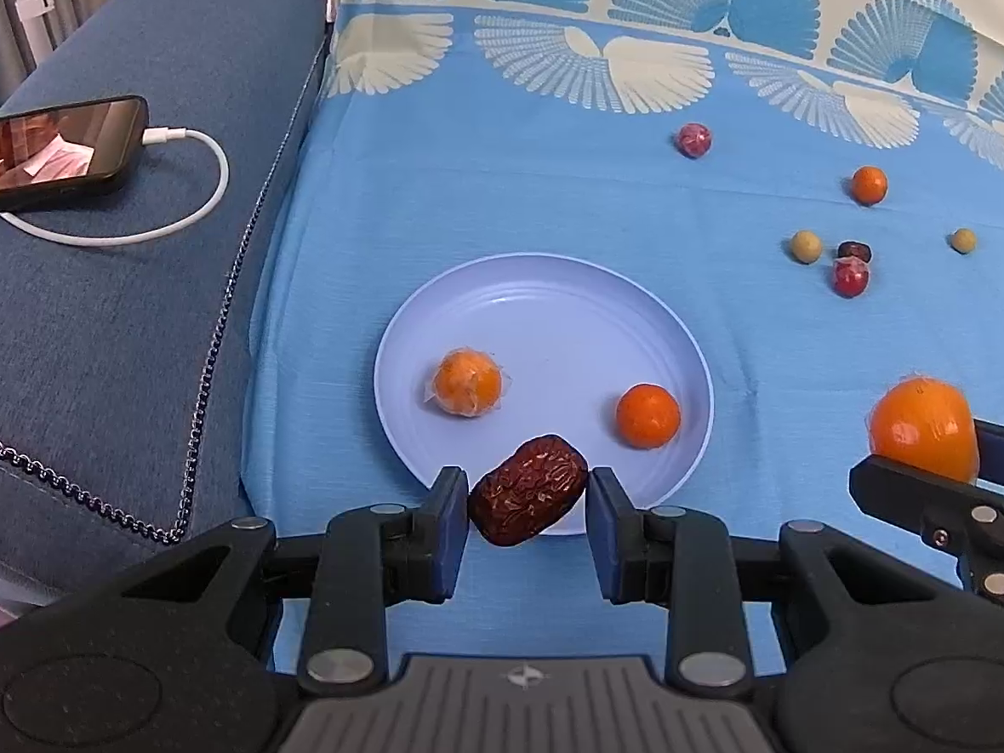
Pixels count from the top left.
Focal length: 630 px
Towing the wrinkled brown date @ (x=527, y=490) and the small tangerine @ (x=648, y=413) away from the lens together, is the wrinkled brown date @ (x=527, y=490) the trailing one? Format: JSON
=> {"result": "yes"}
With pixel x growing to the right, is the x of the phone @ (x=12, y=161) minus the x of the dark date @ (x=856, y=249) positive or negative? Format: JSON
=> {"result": "negative"}
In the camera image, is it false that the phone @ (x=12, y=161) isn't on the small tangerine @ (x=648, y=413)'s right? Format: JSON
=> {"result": "no"}
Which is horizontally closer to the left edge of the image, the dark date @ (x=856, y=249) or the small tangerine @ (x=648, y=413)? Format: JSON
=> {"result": "the small tangerine"}
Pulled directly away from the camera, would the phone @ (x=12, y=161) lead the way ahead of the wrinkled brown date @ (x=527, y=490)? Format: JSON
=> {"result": "yes"}
